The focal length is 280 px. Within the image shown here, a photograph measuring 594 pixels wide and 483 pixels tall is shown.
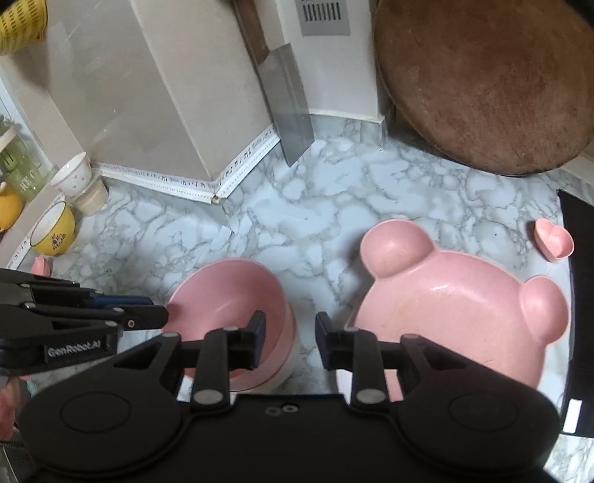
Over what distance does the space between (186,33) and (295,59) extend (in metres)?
0.219

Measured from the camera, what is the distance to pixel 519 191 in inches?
13.07

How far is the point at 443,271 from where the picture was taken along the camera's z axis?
0.240m

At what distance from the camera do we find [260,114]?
37.8 centimetres

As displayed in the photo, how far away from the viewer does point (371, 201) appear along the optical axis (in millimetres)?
375

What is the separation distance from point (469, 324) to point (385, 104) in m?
0.368

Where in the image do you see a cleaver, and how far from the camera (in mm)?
(290, 112), 403 mm

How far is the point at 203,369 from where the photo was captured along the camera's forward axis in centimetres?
6.9

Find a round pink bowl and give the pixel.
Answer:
[230, 297]

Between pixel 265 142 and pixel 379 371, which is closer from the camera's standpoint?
pixel 379 371

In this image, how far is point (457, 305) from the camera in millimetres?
233

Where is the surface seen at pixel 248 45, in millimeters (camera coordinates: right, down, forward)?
(-59, -282, 296)

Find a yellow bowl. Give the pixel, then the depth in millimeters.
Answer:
(54, 232), 409 millimeters

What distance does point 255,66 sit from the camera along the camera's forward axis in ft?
1.021

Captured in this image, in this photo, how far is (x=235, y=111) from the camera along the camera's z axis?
0.333m

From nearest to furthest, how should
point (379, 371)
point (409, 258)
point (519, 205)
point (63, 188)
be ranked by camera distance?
point (379, 371) → point (409, 258) → point (519, 205) → point (63, 188)

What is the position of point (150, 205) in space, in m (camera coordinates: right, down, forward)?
(-0.272, -0.091, 0.476)

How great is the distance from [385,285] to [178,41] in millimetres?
330

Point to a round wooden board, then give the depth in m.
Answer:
(486, 86), 0.254 m

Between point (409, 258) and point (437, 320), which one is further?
point (409, 258)

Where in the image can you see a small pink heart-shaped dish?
(553, 238)

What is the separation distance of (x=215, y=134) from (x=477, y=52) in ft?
1.204

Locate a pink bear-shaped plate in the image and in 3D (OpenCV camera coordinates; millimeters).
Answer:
[453,316], at (157, 62, 230)
